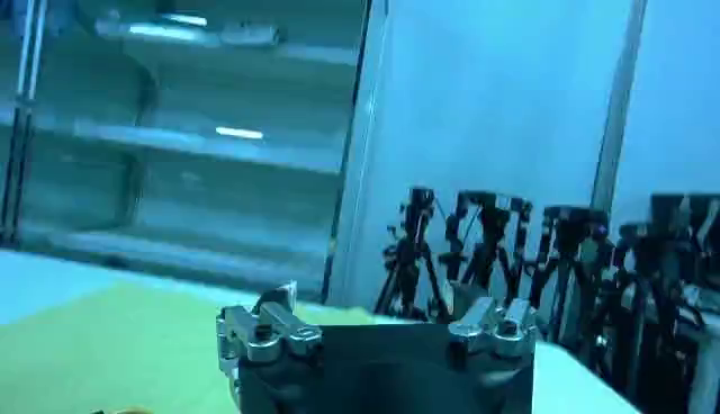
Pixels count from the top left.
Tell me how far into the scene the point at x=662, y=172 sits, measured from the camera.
1.63 m
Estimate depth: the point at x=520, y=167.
1.66 m
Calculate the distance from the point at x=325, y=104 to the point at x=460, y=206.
0.70 m
